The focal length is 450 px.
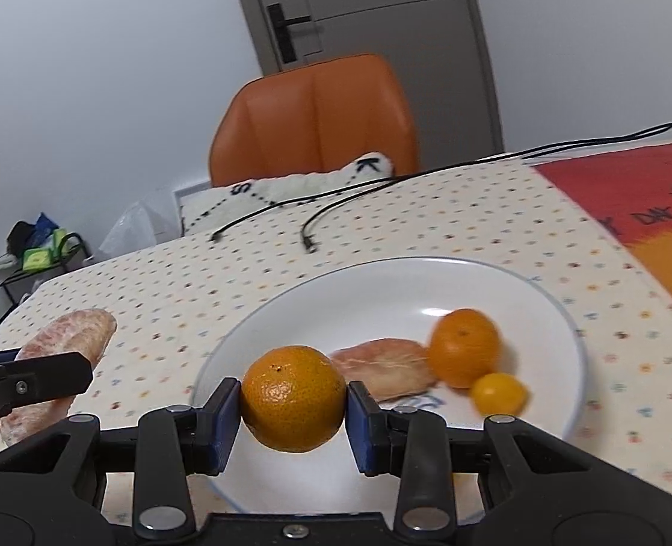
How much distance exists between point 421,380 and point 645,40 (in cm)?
95.0

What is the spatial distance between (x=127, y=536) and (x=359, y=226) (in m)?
0.442

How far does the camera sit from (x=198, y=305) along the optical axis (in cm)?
40.8

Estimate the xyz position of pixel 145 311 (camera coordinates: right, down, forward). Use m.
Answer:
(-0.193, 0.039, 0.427)

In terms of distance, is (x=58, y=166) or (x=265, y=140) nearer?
(x=265, y=140)

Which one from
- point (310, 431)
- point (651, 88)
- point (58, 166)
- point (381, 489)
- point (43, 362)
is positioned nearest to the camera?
point (310, 431)

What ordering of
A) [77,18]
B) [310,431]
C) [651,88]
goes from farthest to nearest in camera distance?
[77,18], [651,88], [310,431]

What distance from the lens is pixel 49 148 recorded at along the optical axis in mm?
1636

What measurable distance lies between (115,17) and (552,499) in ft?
6.375

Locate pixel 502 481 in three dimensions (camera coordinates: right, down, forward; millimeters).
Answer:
(31, 37, 71)

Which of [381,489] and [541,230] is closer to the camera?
[381,489]

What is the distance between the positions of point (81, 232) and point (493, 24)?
6.419ft

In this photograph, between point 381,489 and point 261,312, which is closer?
point 381,489

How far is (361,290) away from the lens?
1.011 ft

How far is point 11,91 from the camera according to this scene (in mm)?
1489

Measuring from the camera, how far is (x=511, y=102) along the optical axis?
5.069ft

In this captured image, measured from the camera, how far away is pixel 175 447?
0.252 ft

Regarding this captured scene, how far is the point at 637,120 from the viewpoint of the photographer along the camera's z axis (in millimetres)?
836

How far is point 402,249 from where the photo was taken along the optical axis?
16.13 inches

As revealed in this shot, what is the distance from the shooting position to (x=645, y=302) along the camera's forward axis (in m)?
0.255

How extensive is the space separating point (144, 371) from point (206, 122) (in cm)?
154.2

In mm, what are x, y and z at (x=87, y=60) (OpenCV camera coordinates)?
(-994, -882, 1488)

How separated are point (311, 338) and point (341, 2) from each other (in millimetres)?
1592
